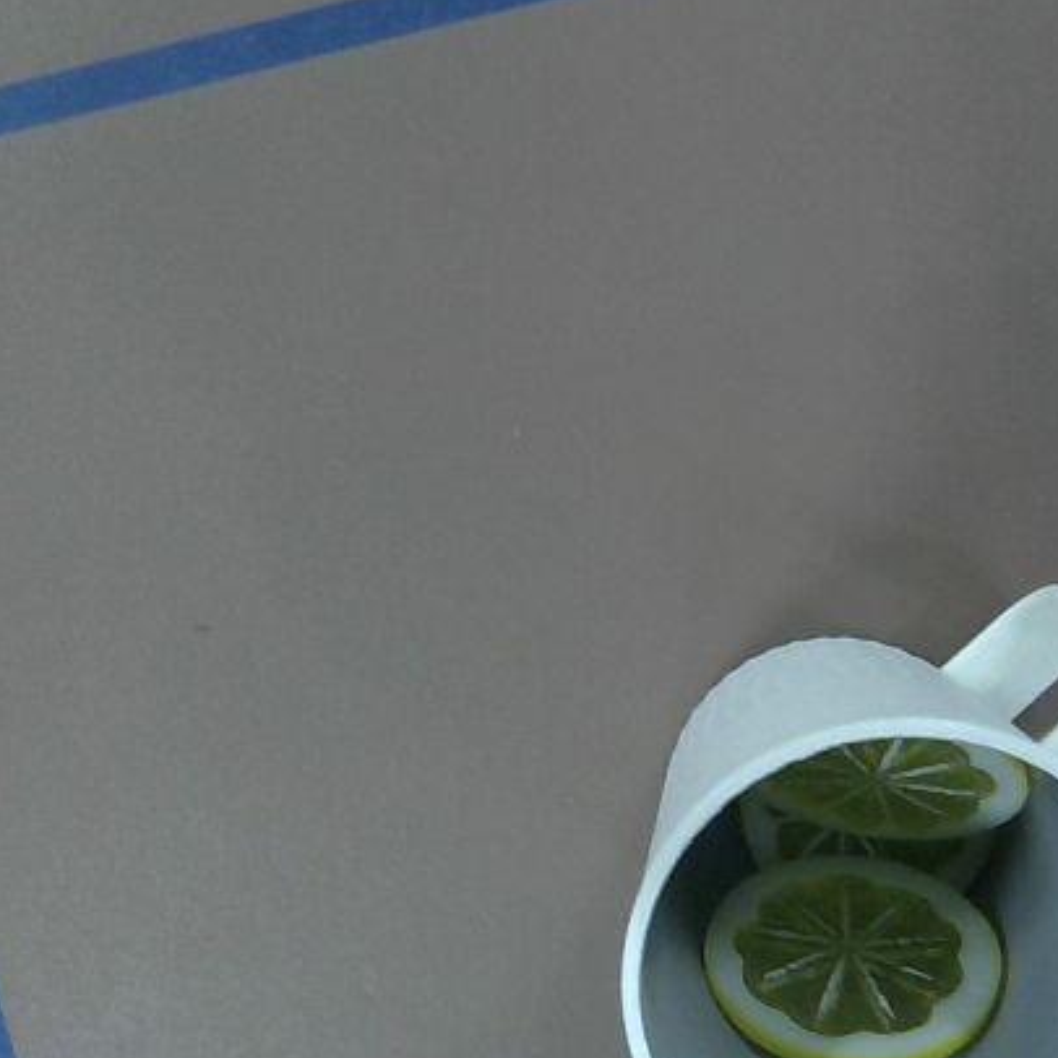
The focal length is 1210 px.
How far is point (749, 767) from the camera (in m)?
0.178
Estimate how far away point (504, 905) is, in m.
0.281
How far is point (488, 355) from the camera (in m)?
0.266
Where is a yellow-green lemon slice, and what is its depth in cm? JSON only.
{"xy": [775, 835], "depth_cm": 26.7}
